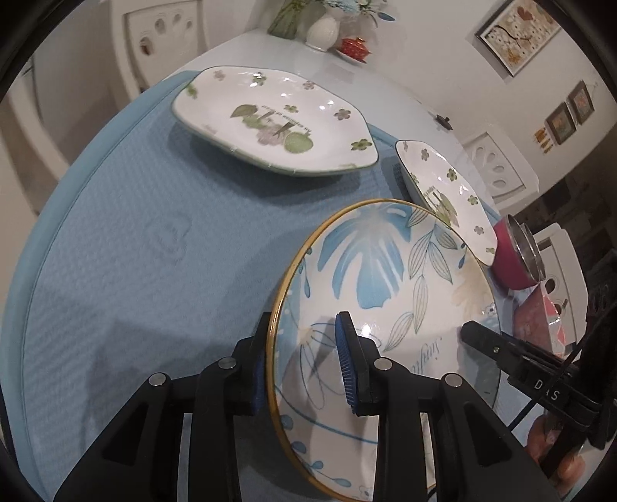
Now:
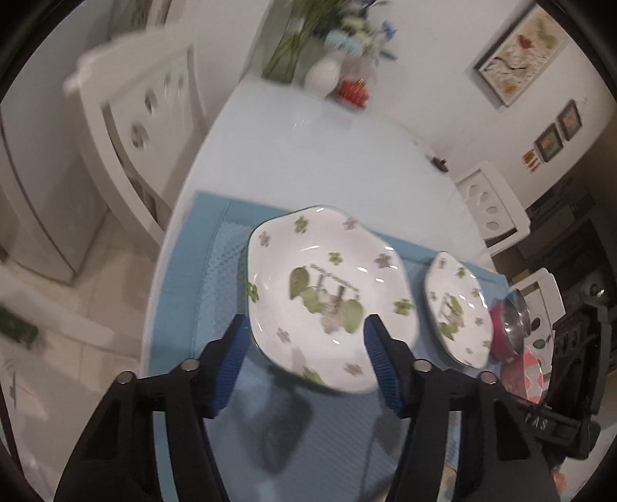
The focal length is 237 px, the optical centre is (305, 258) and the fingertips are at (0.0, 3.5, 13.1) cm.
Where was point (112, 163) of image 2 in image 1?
[121, 54]
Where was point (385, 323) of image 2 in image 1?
[338, 156]
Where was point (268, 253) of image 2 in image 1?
[219, 84]
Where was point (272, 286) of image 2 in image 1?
[215, 105]
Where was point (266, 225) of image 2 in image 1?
[223, 68]
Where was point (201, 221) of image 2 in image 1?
[173, 80]
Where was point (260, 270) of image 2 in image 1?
[206, 89]
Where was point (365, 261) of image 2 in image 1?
[324, 115]
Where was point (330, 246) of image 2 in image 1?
[288, 100]
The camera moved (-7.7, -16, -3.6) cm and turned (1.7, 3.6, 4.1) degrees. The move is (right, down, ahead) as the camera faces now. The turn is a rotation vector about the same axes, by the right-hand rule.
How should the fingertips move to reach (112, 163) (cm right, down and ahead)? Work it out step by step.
Match in image 1: (121, 54)
Lens distortion: too large to triangulate
Estimated depth ~ 16.9 cm
Right of the camera ~ -20.1 cm
Down from the camera ~ -9.8 cm
Offset = (right, down, depth) - fingertips = (-20.1, -9.8, 16.9) - (0.0, 3.5, 13.1) = (-20.1, -13.3, 3.8) cm
Between the fingers? no
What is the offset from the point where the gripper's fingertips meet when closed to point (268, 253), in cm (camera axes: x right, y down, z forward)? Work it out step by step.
Match in image 1: (219, 84)
Lens distortion: too large to triangulate
Estimated depth ~ 21.8 cm
Right of the camera = (x - centre x) * depth / focal length = (268 - 305) * 21.8 / 237 = -3.4 cm
Down from the camera = (y - centre y) * depth / focal length = (253 - 258) * 21.8 / 237 = -0.5 cm
Offset = (right, down, depth) - fingertips = (-3.4, -0.5, 21.8) - (0.0, 3.5, 13.1) = (-3.4, -4.0, 8.7) cm
Between the fingers? no
